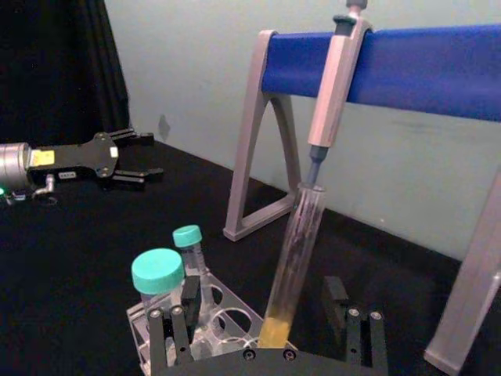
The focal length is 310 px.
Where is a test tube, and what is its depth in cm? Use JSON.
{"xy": [305, 218], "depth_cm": 17.4}
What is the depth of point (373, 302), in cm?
33.3
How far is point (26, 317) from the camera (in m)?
0.32
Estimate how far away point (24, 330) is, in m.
0.30
